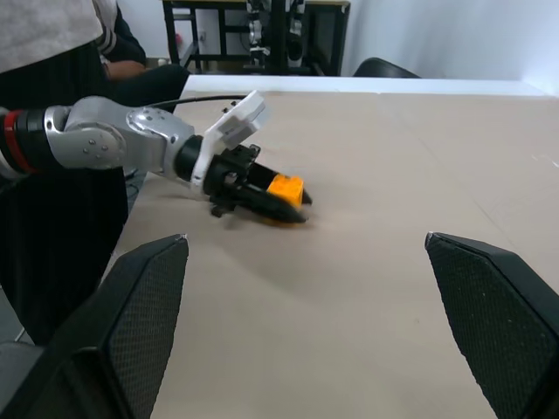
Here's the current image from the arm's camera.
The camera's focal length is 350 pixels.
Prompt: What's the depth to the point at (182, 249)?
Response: Roughly 95 millimeters.

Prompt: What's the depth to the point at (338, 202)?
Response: Roughly 380 millimeters.

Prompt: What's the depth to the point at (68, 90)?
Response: Roughly 529 millimeters.

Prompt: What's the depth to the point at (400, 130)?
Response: Roughly 555 millimeters.

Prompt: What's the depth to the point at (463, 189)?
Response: Roughly 415 millimeters.

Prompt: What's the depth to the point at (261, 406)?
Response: Roughly 205 millimeters.

